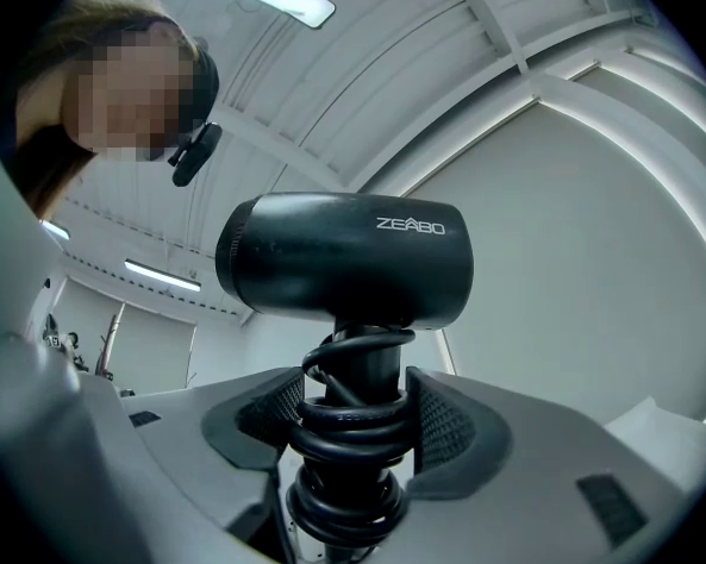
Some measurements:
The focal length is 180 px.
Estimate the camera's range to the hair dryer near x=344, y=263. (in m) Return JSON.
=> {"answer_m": 0.084}
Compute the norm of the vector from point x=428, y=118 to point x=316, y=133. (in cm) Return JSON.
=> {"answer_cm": 102.6}
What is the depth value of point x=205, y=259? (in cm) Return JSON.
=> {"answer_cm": 236.0}
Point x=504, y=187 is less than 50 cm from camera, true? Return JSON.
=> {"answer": false}
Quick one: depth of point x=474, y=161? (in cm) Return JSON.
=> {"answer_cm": 114.8}
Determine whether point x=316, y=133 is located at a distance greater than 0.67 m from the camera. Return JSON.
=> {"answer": true}
